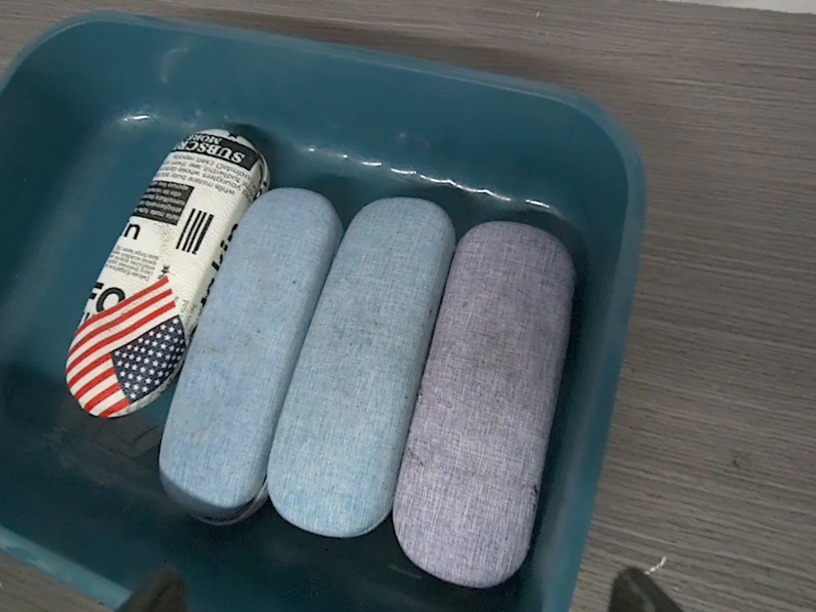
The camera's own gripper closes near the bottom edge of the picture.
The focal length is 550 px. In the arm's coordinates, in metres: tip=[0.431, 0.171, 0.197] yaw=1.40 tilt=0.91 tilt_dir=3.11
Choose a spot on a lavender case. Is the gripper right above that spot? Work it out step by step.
Lavender case: pixel (488, 397)
Going straight down, the gripper lands at: (471, 572)
Gap right in the picture ≈ 0.009 m
Gap up in the picture ≈ 0.064 m
Picture right, in the arm's axes = (cos(yaw), sin(yaw)) = (cos(1.40), sin(1.40)) = (0.170, 0.985)
Picture up, in the arm's axes = (-sin(yaw), cos(yaw)) = (-0.985, 0.170)
Move = gap right × picture right + gap up × picture up = 0.009 × (0.170, 0.985) + 0.064 × (-0.985, 0.170) = (-0.062, 0.020) m
Target = tip + move = (0.431, 0.171) + (-0.062, 0.020) = (0.369, 0.191) m
Distance to move = √((-0.062)² + 0.020²) = 0.065 m
Lined up (within 0.02 m)? 0.065 ≥ 0.02, so no
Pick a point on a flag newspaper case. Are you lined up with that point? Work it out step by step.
Flag newspaper case: pixel (160, 277)
Going straight down, the gripper lands at: (471, 572)
Gap right in the picture ≈ -0.157 m
Gap up in the picture ≈ 0.127 m
Picture right, in the arm's axes = (cos(yaw), sin(yaw)) = (cos(1.40), sin(1.40)) = (0.170, 0.985)
Picture up, in the arm's axes = (-sin(yaw), cos(yaw)) = (-0.985, 0.170)
Move = gap right × picture right + gap up × picture up = -0.157 × (0.170, 0.985) + 0.127 × (-0.985, 0.170) = (-0.152, -0.133) m
Target = tip + move = (0.431, 0.171) + (-0.152, -0.133) = (0.279, 0.038) m
Distance to move = √((-0.152)² + (-0.133)²) = 0.202 m
Lined up (within 0.02 m)? 0.202 ≥ 0.02, so no
